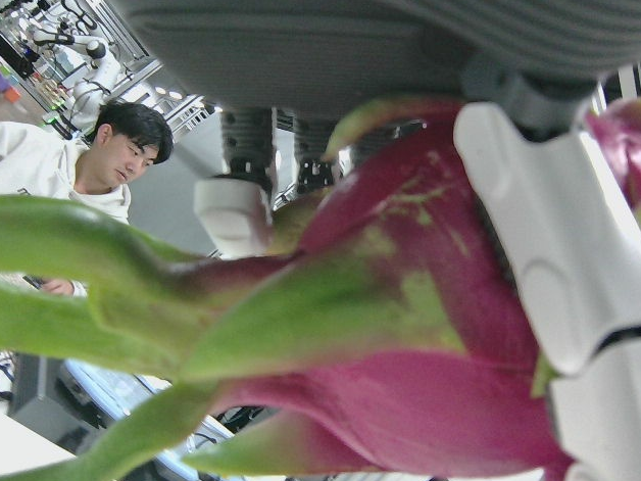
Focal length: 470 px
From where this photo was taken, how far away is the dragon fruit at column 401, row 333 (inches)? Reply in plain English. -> The dragon fruit at column 401, row 333 is at a depth of 3.6 inches.
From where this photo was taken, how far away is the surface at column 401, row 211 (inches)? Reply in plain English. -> The surface at column 401, row 211 is at a depth of 3.6 inches.
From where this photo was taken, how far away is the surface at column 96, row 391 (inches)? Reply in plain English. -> The surface at column 96, row 391 is at a depth of 28.5 inches.
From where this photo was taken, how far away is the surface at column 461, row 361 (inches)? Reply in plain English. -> The surface at column 461, row 361 is at a depth of 3.5 inches.
